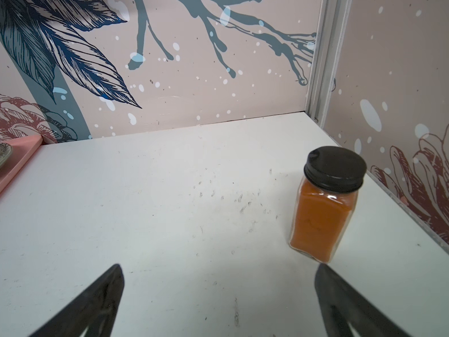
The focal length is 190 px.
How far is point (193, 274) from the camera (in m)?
0.202
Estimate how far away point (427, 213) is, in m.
0.269
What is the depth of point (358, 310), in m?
0.067
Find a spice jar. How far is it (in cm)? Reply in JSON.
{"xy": [335, 168], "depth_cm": 15.0}
